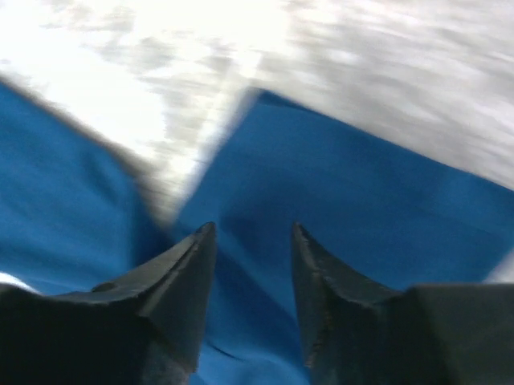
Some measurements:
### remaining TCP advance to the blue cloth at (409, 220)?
0.3 in.

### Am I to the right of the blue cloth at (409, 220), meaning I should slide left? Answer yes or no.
No.

